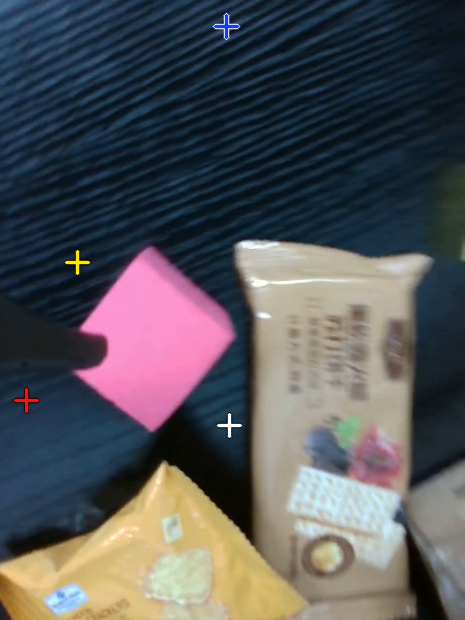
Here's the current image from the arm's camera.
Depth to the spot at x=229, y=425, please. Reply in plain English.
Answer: Seen from the camera, the spot at x=229, y=425 lies at a depth of 19.1cm.
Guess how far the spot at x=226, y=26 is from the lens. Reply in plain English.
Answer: Relative to the camera, the spot at x=226, y=26 sits at a depth of 16.0cm.
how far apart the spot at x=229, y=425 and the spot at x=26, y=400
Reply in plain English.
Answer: In the real scene, the spot at x=229, y=425 and the spot at x=26, y=400 are separated by 6.5cm, point to point.
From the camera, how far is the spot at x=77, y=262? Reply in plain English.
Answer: From where the picture was taken, the spot at x=77, y=262 is about 17.3cm away.
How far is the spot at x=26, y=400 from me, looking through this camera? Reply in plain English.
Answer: Looking through the camera, the spot at x=26, y=400 is about 18.9cm away.
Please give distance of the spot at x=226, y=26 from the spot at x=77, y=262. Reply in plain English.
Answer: The real-world distance between the spot at x=226, y=26 and the spot at x=77, y=262 is approximately 7.8cm.
